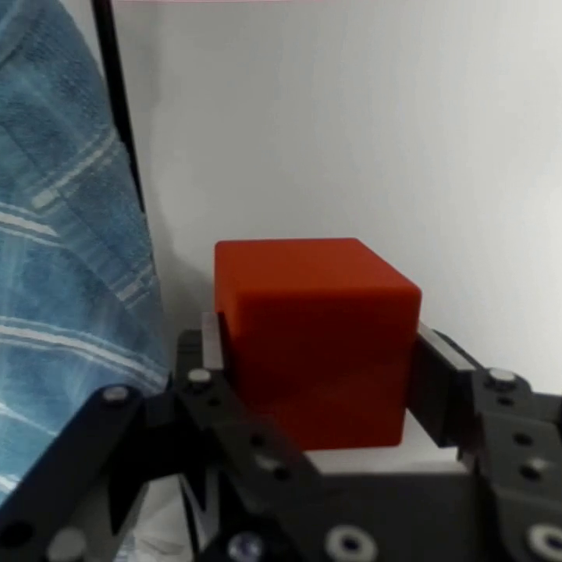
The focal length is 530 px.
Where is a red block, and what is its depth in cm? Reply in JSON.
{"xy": [317, 305], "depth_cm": 13.8}
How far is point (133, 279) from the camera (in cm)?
25.8
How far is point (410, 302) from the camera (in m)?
0.140
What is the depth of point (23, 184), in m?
0.239
